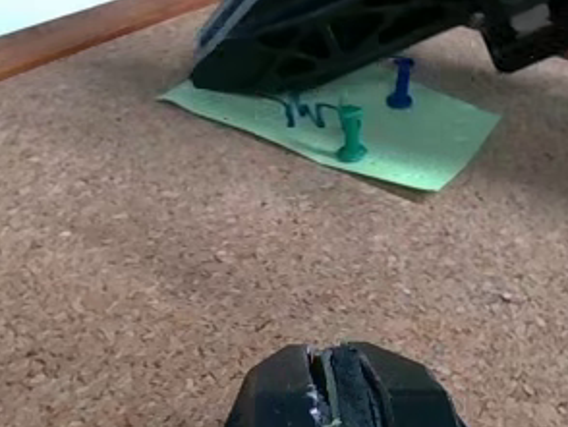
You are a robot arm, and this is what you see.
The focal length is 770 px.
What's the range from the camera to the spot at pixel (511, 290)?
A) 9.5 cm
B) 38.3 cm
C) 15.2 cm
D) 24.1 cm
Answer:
C)
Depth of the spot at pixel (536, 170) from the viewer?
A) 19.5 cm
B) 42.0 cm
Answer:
A)
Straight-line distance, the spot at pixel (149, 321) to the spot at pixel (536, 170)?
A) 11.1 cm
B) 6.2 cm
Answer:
A)
